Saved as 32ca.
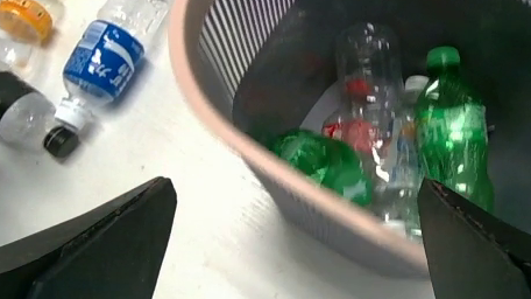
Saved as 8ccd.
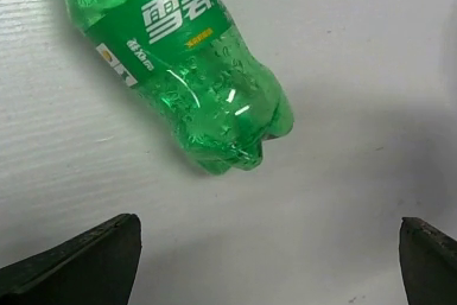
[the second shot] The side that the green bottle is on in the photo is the left.
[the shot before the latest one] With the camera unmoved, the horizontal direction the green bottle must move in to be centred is left.
